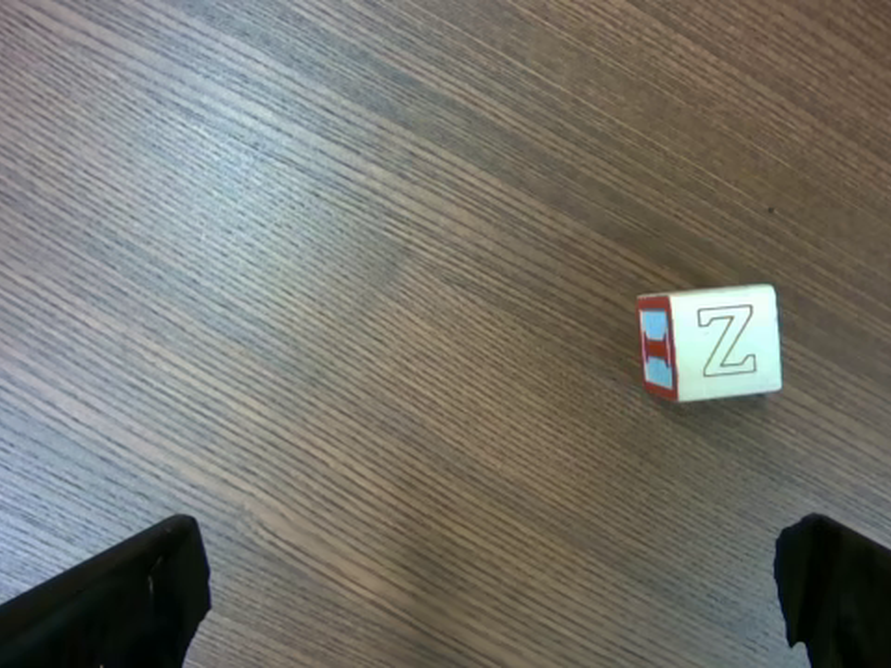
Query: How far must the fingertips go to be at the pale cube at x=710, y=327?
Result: 9.6 cm
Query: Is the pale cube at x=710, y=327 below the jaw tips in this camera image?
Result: no
